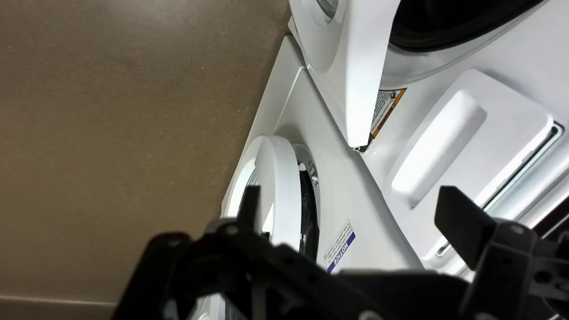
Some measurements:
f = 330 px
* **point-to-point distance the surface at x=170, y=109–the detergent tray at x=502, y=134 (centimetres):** 99.5
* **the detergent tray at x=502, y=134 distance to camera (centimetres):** 22.3
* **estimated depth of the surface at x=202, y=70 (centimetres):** 100.1
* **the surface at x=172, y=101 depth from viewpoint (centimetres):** 104.1
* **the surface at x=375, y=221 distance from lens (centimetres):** 35.5
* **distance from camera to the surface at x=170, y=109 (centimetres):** 105.5
